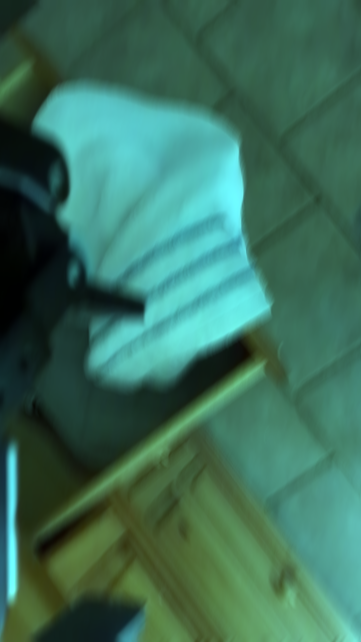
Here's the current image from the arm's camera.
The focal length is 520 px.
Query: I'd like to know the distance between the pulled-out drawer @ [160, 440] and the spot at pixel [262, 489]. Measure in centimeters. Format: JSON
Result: {"value_cm": 77.5}
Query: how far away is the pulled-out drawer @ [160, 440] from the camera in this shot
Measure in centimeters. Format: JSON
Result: {"value_cm": 42.6}
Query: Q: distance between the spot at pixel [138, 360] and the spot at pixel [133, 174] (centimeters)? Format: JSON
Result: {"value_cm": 15.1}
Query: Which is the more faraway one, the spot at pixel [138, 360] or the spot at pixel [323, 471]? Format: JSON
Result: {"value": "spot at pixel [323, 471]"}
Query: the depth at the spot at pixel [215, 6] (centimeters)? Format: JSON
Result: {"value_cm": 123.8}
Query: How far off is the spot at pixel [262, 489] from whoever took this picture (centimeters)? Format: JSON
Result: {"value_cm": 112.2}
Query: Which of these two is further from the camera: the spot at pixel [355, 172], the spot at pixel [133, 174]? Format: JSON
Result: {"value": "spot at pixel [355, 172]"}
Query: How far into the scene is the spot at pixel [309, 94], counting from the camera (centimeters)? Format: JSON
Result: {"value_cm": 116.4}
